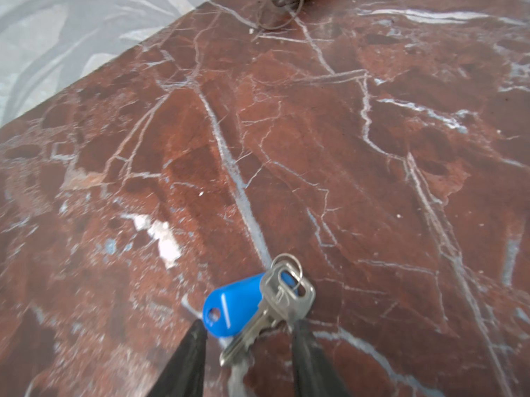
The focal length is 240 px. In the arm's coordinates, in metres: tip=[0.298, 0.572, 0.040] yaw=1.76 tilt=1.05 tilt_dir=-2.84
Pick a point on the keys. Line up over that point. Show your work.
Keys: at (278, 303)
Spot straight below the gripper: (252, 334)
Offset right in the picture ≈ 0.013 m
Offset up in the picture ≈ 0.012 m
Picture right, in the arm's axes = (cos(yaw), sin(yaw)) = (cos(1.76), sin(1.76)) = (-0.188, 0.982)
Picture up, in the arm's axes = (-sin(yaw), cos(yaw)) = (-0.982, -0.188)
Move = offset right × picture right + offset up × picture up = 0.013 × (-0.188, 0.982) + 0.012 × (-0.982, -0.188) = (-0.014, 0.011) m
Target = tip + move = (0.298, 0.572) + (-0.014, 0.011) = (0.284, 0.583) m
Length of the move = √((-0.014)² + 0.011²) = 0.018 m
Lined up before the move (within 0.02 m)? 0.018 < 0.02, so yes
